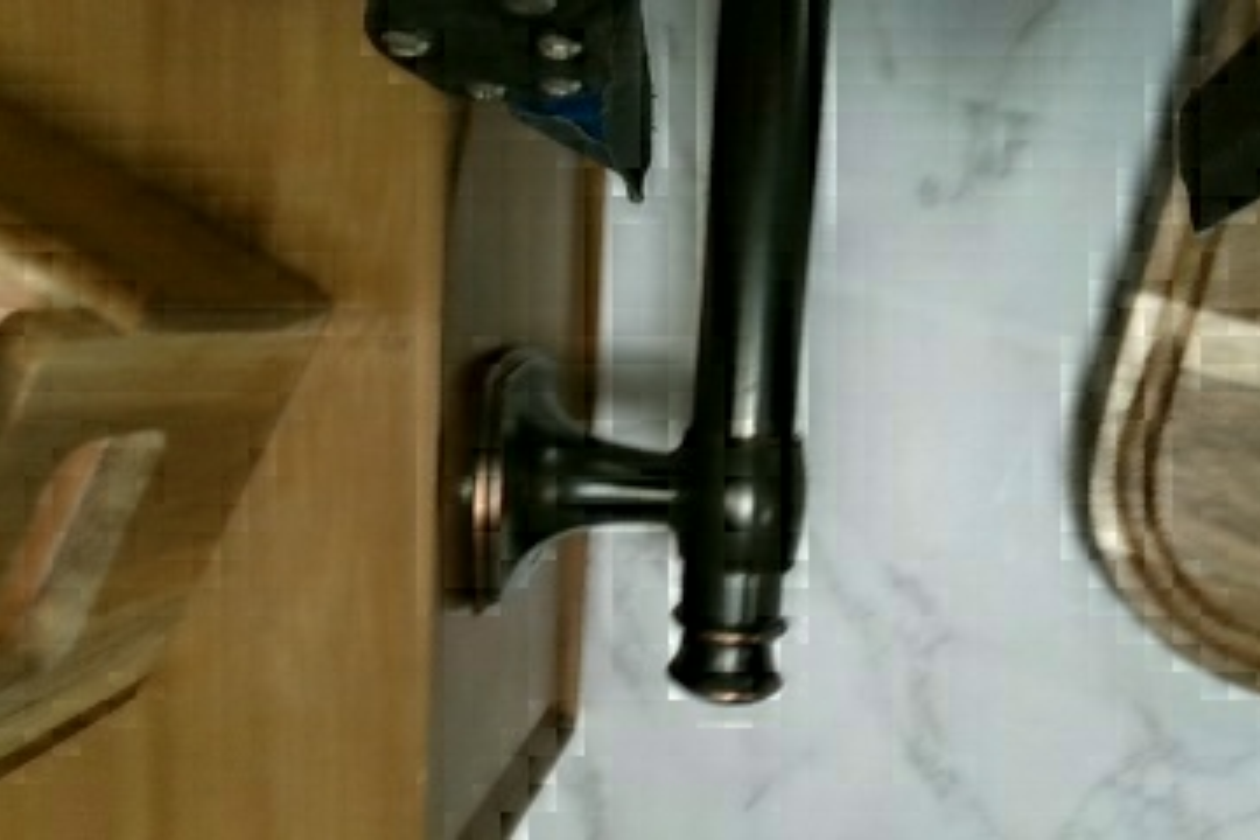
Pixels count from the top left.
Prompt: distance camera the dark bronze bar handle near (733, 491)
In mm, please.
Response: approximately 209 mm

